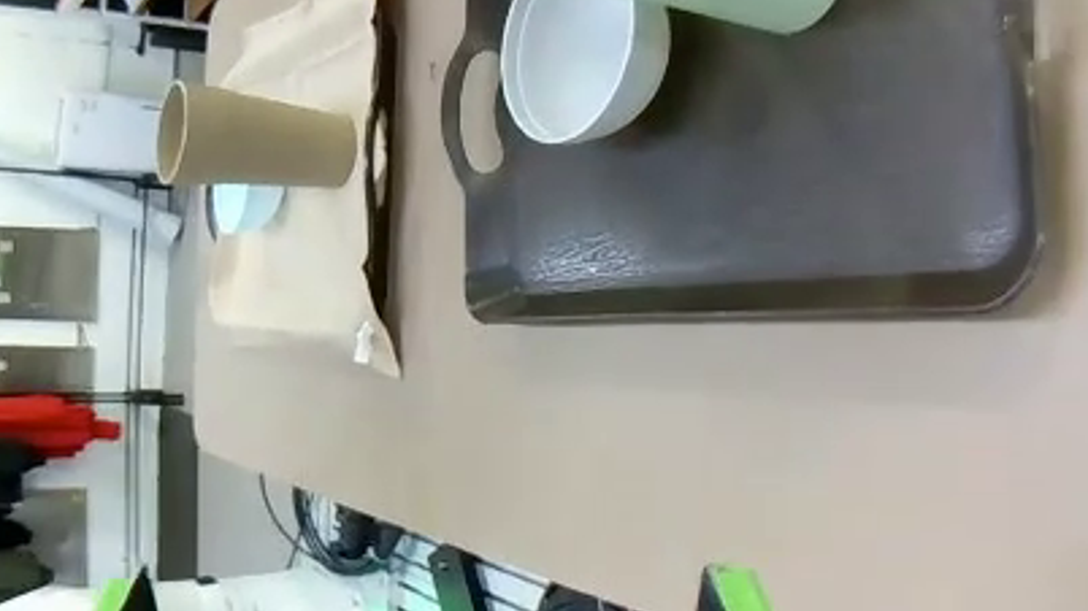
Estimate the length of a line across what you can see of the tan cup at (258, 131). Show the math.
Actual size ~ 7.0 cm
Edge pixels: (252, 182), (263, 99)
Apparent size = sqrt((263 - 252)**2 + (182 - 99)**2) = 84 px
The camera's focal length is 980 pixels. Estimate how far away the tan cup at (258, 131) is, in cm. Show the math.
Distance from the camera = focal length * actual size / apparent size = 980 * 7.0 / 84 = 81.7 cm
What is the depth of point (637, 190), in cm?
52.9
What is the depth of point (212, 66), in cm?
122.0
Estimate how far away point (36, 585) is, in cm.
406.9
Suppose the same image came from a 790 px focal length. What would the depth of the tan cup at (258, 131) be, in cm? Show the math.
Distance from the camera = focal length * actual size / apparent size = 790 * 7.0 / 84 = 65.8 cm
